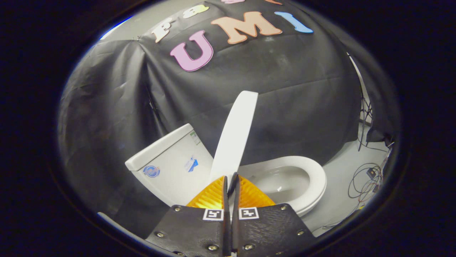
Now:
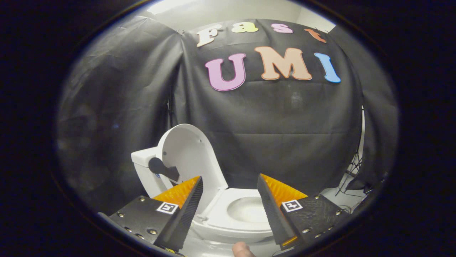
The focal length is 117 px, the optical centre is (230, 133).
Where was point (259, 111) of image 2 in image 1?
[241, 75]
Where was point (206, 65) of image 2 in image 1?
[171, 53]
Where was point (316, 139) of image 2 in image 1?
[314, 88]
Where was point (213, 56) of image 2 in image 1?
[174, 44]
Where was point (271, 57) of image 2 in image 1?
[230, 24]
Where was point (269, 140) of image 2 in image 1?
[264, 102]
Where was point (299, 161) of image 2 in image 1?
[305, 117]
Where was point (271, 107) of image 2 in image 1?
[251, 68]
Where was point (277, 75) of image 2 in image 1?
[244, 37]
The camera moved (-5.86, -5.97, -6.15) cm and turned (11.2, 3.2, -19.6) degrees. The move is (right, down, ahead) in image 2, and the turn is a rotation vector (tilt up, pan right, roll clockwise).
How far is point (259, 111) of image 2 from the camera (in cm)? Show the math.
Match in image 1: (241, 75)
Lens distortion: too large to triangulate
Estimated depth ~ 71.4 cm
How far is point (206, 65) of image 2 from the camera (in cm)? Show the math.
Match in image 1: (171, 53)
Lens distortion: too large to triangulate
Estimated depth ~ 78.3 cm
